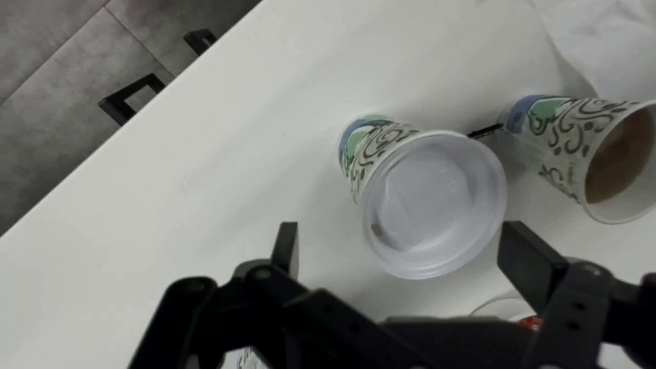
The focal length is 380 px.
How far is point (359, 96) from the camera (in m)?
0.31
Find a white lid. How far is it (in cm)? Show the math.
Position in the image: (433, 196)
Edges: (368, 242), (501, 166)
Size in pixels = √((501 − 368)² + (242 − 166)²) = 153 px
Real size ≈ 8.8 cm
Depth = focal length × real size ÷ size in pixels = 380 × 8.8 ÷ 153 = 21.9 cm
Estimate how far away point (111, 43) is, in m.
1.04
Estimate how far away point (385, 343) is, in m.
0.08
